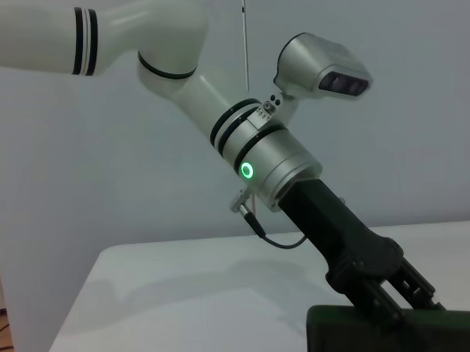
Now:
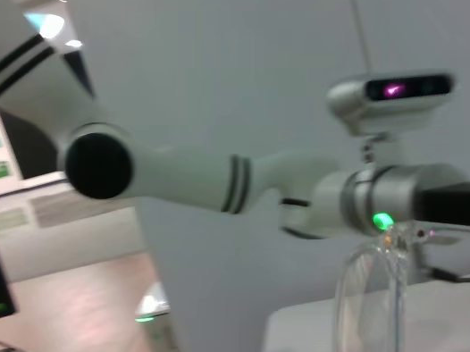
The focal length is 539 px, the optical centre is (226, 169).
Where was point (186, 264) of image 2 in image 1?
[18, 189]
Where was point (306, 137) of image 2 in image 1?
hidden
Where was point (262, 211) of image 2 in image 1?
[110, 143]
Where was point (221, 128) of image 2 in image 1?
hidden
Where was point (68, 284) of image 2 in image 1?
out of view
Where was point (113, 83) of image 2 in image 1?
out of view
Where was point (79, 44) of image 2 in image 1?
out of view
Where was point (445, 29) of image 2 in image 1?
out of view
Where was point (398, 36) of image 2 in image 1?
out of view
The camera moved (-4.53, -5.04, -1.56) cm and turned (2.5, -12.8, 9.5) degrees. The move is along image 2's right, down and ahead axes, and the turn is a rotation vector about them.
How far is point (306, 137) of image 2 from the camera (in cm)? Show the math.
In image 1: hidden, so can't triangulate
Estimated depth ≈ 75.3 cm
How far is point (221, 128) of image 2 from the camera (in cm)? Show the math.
In image 1: hidden, so can't triangulate
Estimated depth ≈ 76.8 cm
